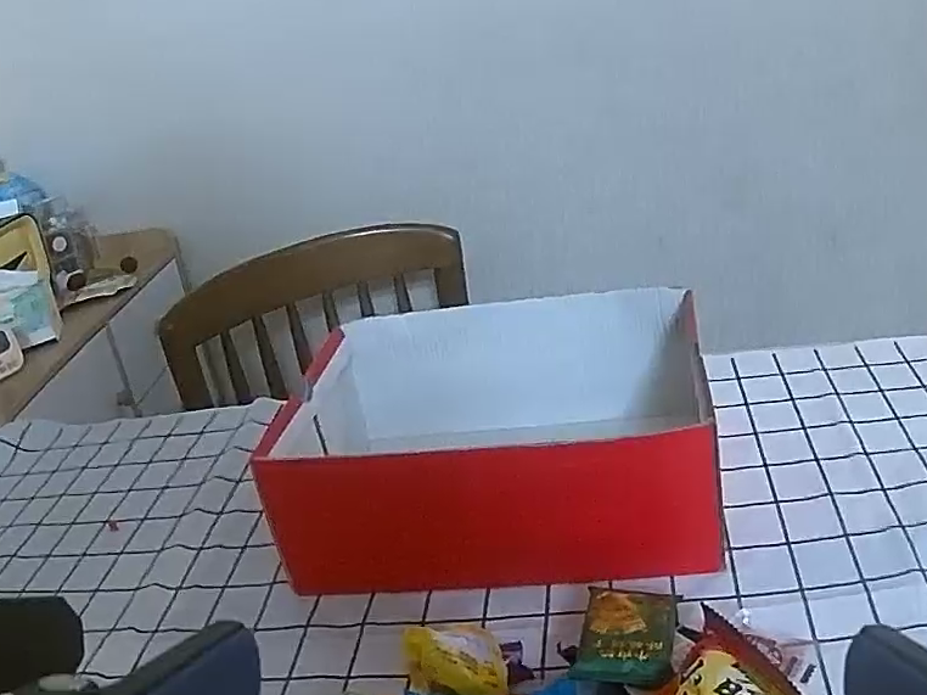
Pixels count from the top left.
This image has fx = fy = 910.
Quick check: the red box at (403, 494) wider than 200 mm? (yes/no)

Yes

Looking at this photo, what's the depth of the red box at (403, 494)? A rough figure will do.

The depth of the red box at (403, 494) is 21 in.

